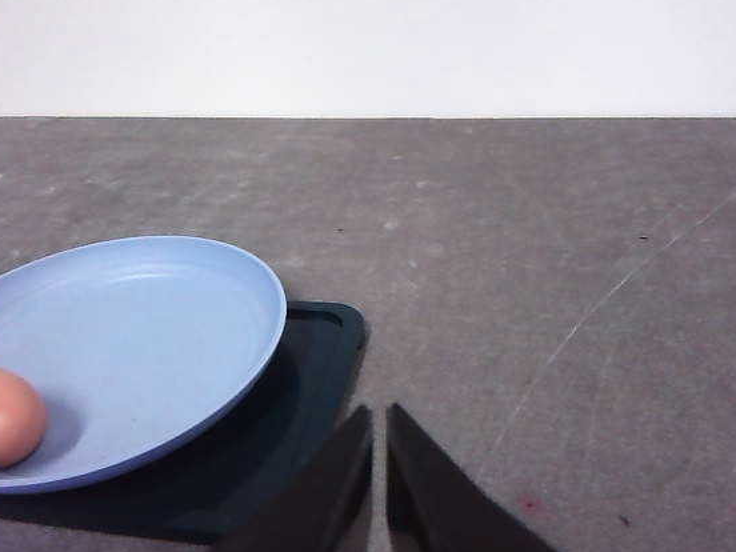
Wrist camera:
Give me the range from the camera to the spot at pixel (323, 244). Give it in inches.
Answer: 17.9 inches
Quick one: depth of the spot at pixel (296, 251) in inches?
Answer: 17.6 inches
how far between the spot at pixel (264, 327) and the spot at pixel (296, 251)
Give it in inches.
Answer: 4.7 inches
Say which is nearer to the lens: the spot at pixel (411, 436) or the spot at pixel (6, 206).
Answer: the spot at pixel (411, 436)
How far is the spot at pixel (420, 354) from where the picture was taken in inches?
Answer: 13.3 inches
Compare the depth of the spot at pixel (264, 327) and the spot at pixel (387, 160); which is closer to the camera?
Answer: the spot at pixel (264, 327)
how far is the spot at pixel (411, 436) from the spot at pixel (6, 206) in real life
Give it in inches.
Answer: 22.0 inches
